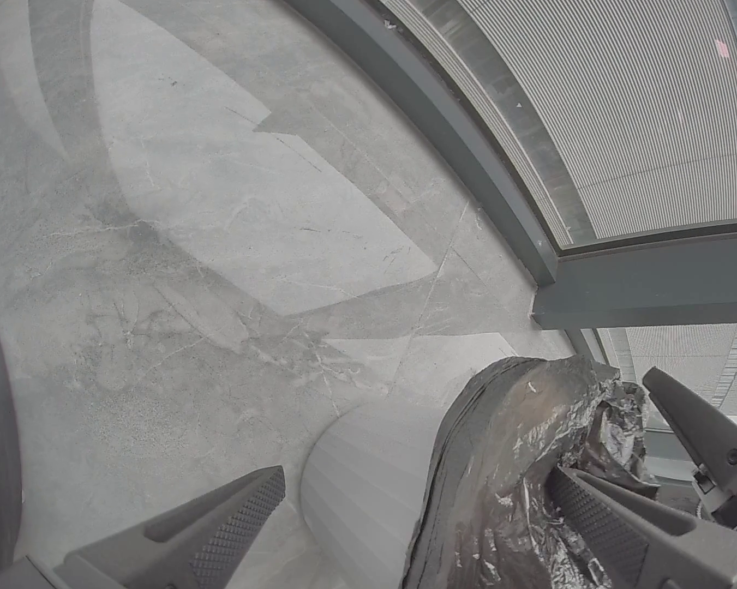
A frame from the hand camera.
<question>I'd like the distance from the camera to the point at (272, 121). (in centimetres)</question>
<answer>28 cm</answer>
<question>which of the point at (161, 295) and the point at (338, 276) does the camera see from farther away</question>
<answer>The point at (338, 276)</answer>
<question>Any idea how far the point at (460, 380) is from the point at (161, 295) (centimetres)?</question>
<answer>38 cm</answer>
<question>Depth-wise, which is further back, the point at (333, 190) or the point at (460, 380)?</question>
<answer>The point at (460, 380)</answer>
